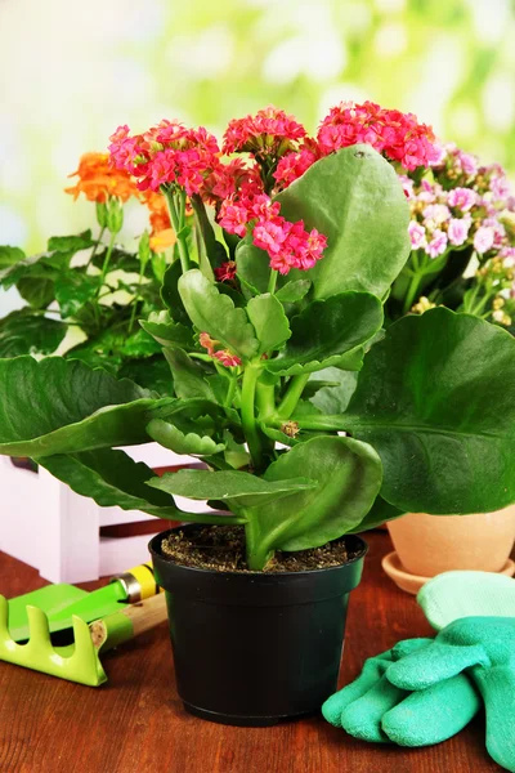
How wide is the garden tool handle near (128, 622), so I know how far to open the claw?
2.1 cm
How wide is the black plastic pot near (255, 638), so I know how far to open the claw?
10.1 cm
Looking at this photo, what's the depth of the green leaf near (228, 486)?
79.0 cm
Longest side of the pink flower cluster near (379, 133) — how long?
6.6 cm
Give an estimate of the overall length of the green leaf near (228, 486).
8.8 cm
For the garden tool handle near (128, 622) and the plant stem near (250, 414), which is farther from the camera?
the garden tool handle
